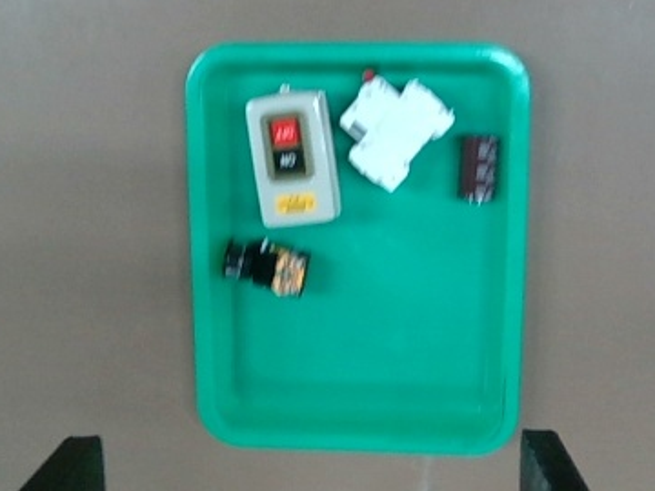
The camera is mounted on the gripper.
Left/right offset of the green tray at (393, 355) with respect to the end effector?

Right 3.8 centimeters.

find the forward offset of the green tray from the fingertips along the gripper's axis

42.1 centimeters.

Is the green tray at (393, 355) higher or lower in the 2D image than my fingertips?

Higher.

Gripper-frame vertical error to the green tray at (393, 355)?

Down 12.3 centimeters.

